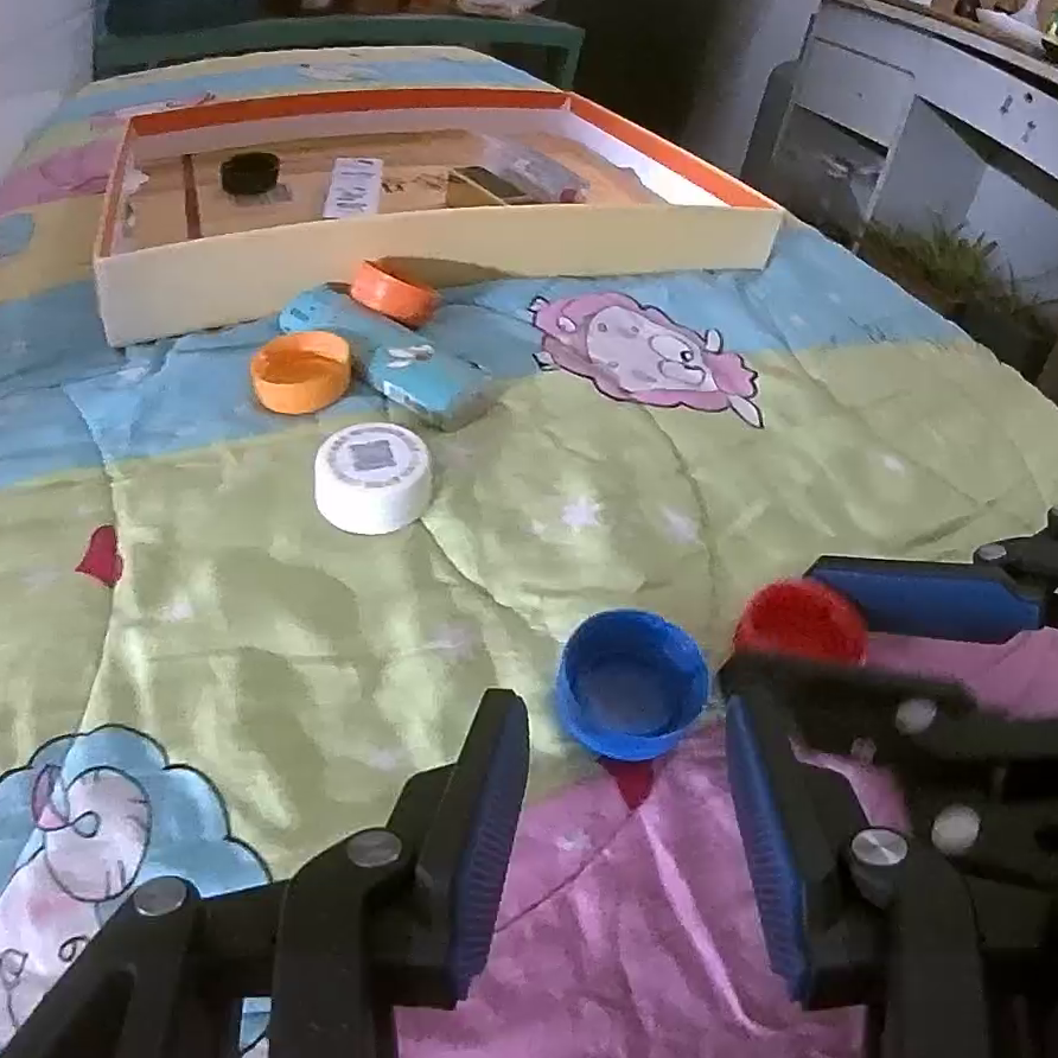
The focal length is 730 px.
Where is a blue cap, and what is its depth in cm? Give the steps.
Location: (630, 684)
Edges: (566, 643), (691, 726)
Apparent size = √((691 - 566)² + (726 - 643)²) = 150 px
Actual size ≈ 3.0 cm
Depth = focal length × actual size / apparent size = 730 × 3.0 / 150 = 14.6 cm
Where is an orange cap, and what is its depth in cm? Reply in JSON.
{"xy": [300, 374], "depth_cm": 19.7}
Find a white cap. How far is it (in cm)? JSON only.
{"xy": [374, 470], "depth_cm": 16.9}
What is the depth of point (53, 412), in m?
0.17
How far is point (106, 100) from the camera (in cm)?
45.7
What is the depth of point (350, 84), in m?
0.53
